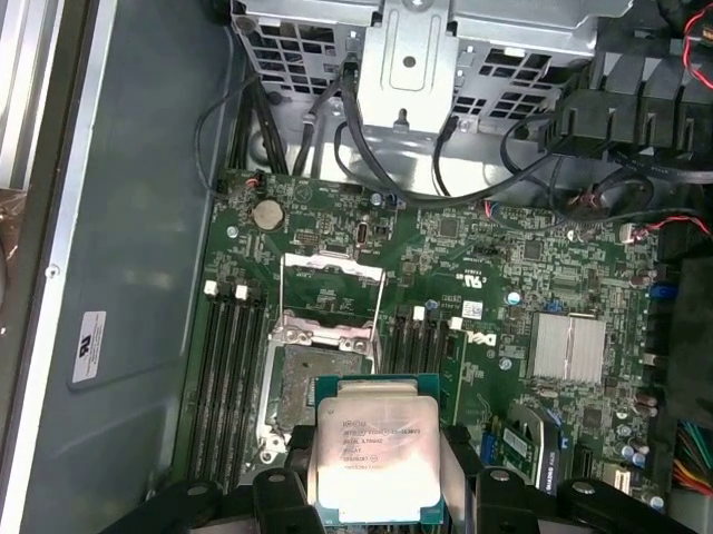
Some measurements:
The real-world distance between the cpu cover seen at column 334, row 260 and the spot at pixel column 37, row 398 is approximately 18.5cm.
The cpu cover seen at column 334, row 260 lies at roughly 30.0cm from the camera.
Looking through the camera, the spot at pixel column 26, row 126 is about 33.9cm away.
